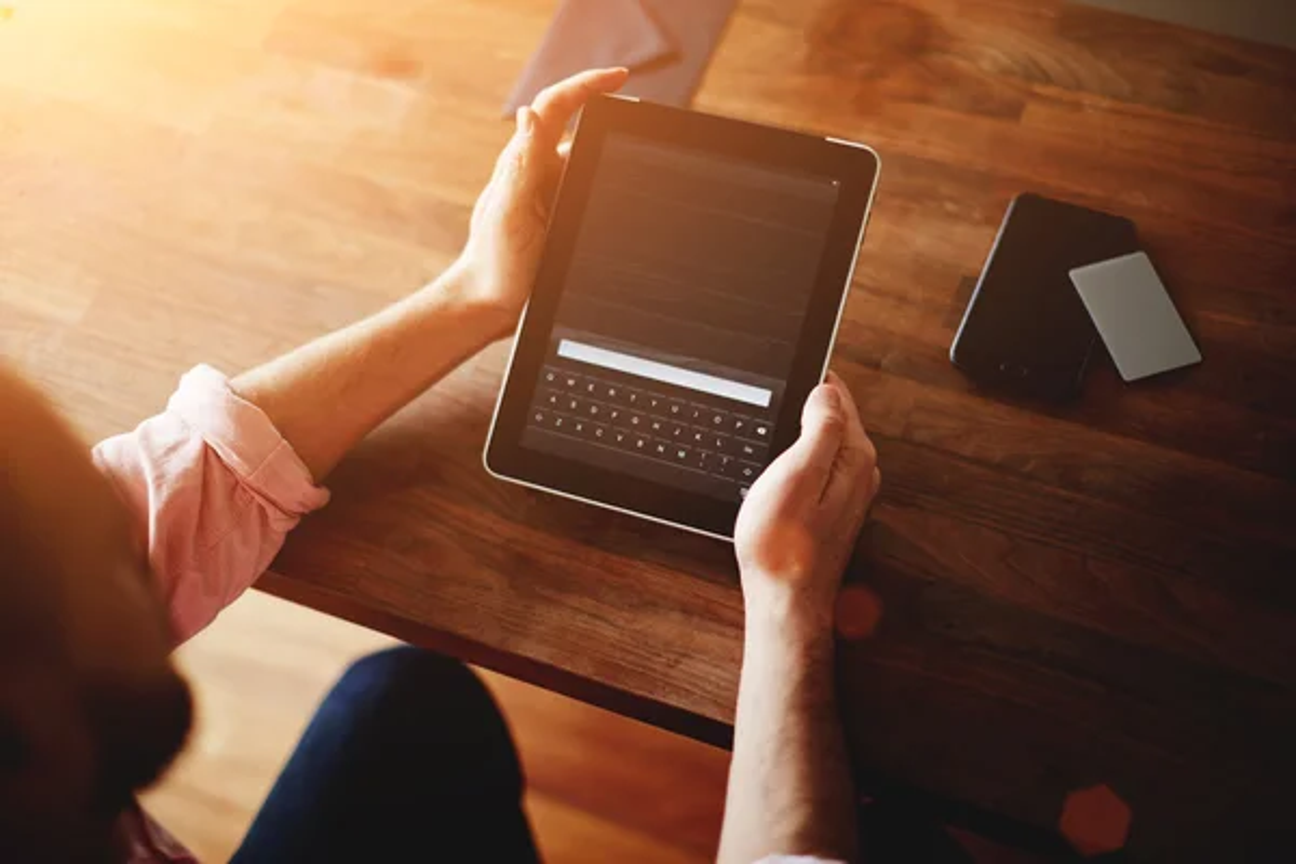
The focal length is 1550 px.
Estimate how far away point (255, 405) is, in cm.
91.8
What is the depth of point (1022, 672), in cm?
88.2
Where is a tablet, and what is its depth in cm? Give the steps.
Position in the image: (679, 309)
Opposite edges: (588, 500), (770, 128)
Apparent size = √((770 - 588)² + (500 - 128)²) = 414 px
Physical size ≈ 23.9 cm
Depth = focal length × physical size / apparent size = 1550 × 23.9 / 414 = 89.5 cm
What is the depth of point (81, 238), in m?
1.028
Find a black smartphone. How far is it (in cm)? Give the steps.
Position in the image: (1037, 299)
Opposite edges: (1001, 387), (1074, 206)
Apparent size = √((1074 - 1001)² + (387 - 206)²) = 195 px
Physical size ≈ 11.9 cm
Depth = focal length × physical size / apparent size = 1550 × 11.9 / 195 = 94.6 cm
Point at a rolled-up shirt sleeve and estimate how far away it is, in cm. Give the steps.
Position in the image: (208, 495)
Opposite edges: (204, 366), (210, 621)
Apparent size = √((210 - 204)² + (621 - 366)²) = 255 px
Physical size ≈ 14.8 cm
Depth = focal length × physical size / apparent size = 1550 × 14.8 / 255 = 90.0 cm
